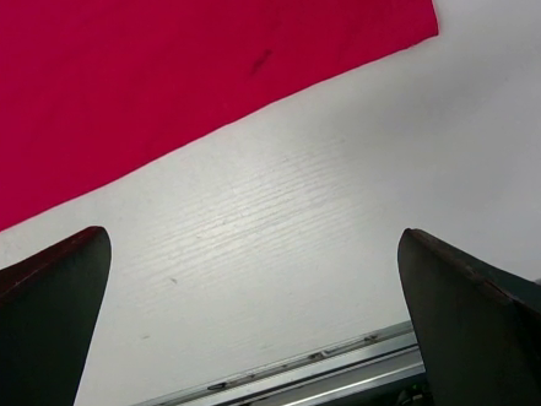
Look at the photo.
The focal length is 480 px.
Find the cloth. Give the pixel, then the depth in cm.

(108, 25), 31.2 centimetres

